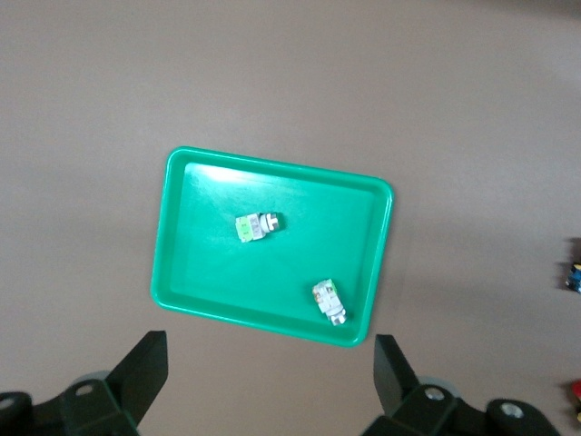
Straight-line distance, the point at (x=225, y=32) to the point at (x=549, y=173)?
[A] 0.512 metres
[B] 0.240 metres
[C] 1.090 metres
A
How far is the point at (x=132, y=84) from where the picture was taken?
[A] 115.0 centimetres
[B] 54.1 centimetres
B
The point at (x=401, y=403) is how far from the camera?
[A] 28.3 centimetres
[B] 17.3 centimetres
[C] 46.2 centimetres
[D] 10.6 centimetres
D
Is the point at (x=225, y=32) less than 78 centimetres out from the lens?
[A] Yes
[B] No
A
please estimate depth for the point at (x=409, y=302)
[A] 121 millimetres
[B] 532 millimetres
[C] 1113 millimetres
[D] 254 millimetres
B
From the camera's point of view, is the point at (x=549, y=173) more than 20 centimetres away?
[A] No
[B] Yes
B
